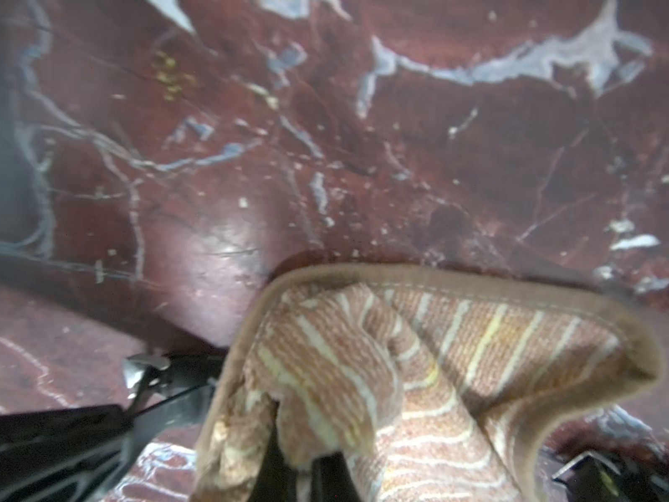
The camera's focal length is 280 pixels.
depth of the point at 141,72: 6.6cm
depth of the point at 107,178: 7.6cm
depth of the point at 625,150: 8.3cm
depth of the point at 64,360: 10.6cm
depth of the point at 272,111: 7.2cm
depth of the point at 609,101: 7.8cm
